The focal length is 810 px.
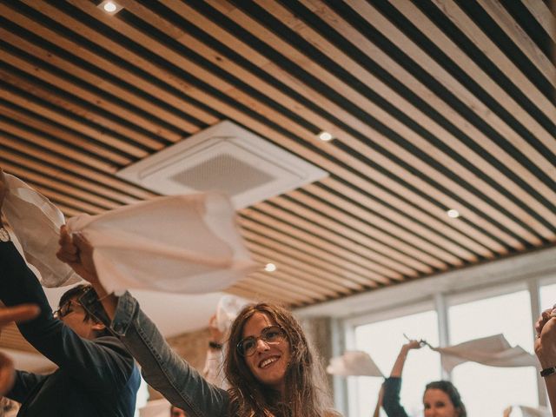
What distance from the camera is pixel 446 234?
631cm

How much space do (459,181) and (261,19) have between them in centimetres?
230

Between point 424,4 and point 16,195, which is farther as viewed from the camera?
point 424,4

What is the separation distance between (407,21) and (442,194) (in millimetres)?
2107

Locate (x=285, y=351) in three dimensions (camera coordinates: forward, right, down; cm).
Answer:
(225, 2, 40)

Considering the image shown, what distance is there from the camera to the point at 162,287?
1.54m

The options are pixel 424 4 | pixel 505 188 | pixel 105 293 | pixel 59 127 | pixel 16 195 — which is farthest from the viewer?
pixel 505 188

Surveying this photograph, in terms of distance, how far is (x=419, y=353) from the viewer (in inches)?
309

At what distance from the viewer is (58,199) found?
5.49m

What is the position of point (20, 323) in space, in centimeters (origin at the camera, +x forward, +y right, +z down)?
(174, -55, 25)

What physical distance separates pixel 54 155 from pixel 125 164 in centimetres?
43

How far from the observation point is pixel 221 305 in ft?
15.3

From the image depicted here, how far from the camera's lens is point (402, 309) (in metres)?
8.12

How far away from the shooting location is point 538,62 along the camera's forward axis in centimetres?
402

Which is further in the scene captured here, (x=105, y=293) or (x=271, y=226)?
(x=271, y=226)

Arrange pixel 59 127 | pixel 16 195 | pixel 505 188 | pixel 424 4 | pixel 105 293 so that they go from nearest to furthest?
pixel 105 293 < pixel 16 195 < pixel 424 4 < pixel 59 127 < pixel 505 188

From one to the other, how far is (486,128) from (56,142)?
2.49 meters

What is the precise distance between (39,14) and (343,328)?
5.75 m

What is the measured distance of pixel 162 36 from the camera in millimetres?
3688

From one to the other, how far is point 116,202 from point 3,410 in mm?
2484

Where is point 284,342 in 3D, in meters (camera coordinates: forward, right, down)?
(2.26, 0.02, 0.38)

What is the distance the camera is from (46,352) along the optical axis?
1.83m

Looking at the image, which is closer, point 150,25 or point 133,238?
point 133,238
